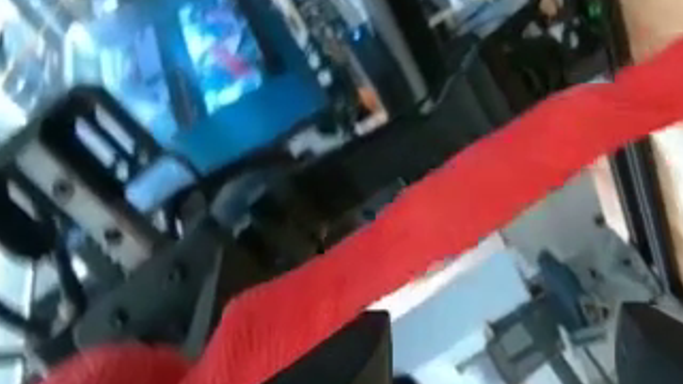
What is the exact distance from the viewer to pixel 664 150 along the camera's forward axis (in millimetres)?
647

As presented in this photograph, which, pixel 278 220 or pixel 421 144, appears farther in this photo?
pixel 421 144

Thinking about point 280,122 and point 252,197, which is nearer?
point 252,197

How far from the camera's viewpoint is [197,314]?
210mm

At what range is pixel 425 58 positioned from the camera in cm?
101.2

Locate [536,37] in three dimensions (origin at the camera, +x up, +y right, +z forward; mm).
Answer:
(144, 182, 628)

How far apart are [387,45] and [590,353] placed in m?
3.353

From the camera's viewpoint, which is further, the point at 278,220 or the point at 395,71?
the point at 395,71

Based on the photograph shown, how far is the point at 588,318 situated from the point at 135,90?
3.231 metres

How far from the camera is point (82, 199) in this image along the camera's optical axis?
22.7cm

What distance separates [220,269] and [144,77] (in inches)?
43.09

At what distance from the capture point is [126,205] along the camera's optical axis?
23.1 cm

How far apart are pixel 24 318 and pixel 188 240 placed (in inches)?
3.62

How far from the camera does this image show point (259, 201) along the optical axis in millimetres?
285

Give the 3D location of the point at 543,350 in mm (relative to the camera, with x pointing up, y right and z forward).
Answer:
(-962, 1218, 4015)

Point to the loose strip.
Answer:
(658,71)

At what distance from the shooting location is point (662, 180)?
2.250 ft

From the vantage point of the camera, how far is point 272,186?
30.5 centimetres
